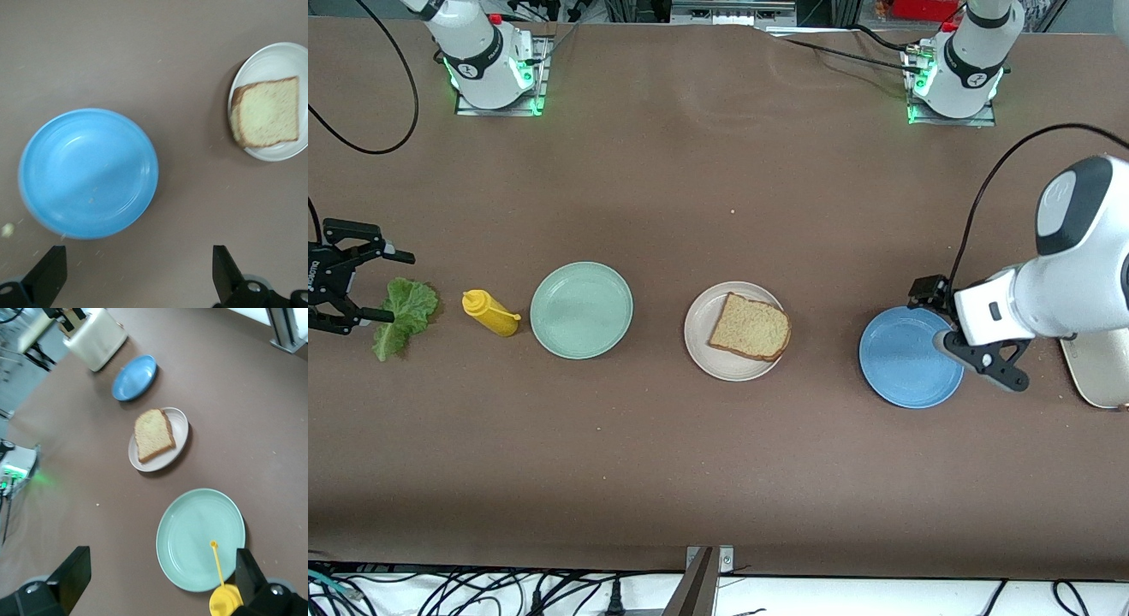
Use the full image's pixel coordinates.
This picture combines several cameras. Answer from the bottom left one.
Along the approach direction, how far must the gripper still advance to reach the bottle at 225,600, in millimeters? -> 115 mm
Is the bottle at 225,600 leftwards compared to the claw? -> no
